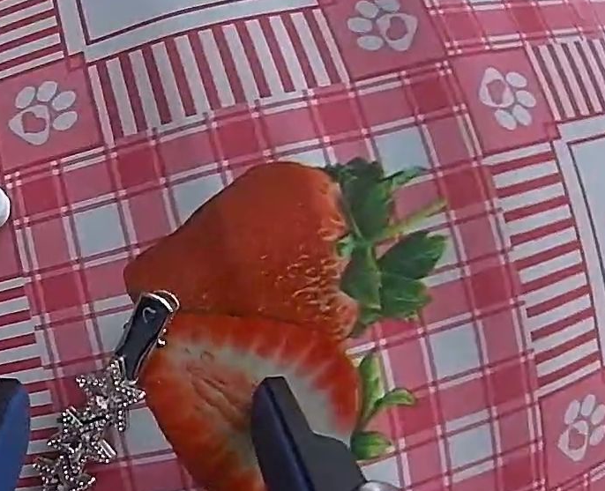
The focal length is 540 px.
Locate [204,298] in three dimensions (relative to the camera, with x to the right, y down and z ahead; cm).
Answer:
(-2.4, 1.3, 13.0)

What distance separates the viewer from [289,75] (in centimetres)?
13.9

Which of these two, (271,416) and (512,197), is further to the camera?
(512,197)

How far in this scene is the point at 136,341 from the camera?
4.94 inches

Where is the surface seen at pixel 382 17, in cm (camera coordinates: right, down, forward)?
(2.6, -6.3, 14.5)

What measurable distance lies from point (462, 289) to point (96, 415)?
0.10 m

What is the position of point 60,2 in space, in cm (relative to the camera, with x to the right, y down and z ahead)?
(-6.6, -7.2, 13.5)

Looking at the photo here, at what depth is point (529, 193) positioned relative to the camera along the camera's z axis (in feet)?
0.47

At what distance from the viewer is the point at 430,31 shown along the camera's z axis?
14.6cm

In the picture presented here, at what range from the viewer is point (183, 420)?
4.94 inches

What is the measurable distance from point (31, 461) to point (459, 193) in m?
0.13

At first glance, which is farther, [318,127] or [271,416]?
[318,127]

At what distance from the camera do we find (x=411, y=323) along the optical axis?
13.5 centimetres

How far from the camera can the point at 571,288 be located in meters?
0.14

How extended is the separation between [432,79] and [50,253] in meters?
0.11

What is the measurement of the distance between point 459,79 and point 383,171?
0.04m

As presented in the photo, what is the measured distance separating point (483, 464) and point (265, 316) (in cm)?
7.3

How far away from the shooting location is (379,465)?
13.0 centimetres

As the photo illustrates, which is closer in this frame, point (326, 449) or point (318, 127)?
point (326, 449)

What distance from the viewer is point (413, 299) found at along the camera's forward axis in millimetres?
136

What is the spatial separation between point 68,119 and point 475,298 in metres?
0.12
